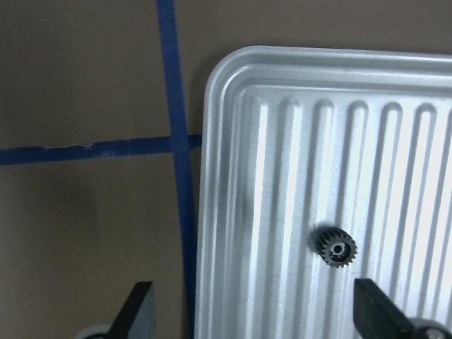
From the hand's current position, the small black toothed bearing gear is to the right.
To line the gripper up with the small black toothed bearing gear in its own frame, it must move 0.006 meters up.
Ignoring sideways offset, the small black toothed bearing gear is ahead of the fingertips along the approach axis by 0.039 meters.
